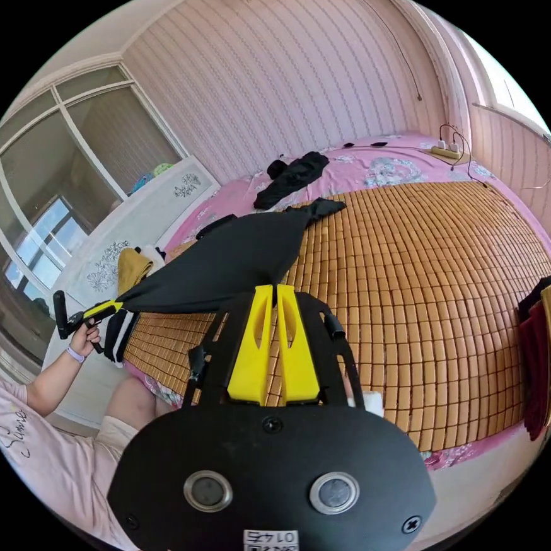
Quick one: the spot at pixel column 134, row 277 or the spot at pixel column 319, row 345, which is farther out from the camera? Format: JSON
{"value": "spot at pixel column 134, row 277"}
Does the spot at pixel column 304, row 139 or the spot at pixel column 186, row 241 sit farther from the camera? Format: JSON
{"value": "spot at pixel column 304, row 139"}
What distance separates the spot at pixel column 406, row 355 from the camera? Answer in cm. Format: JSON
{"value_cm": 22.4}
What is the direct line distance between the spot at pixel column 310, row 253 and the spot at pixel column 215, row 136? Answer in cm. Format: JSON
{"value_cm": 165.9}
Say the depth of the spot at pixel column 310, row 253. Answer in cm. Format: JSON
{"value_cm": 48.1}
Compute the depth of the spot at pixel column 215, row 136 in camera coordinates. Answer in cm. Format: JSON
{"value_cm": 133.8}
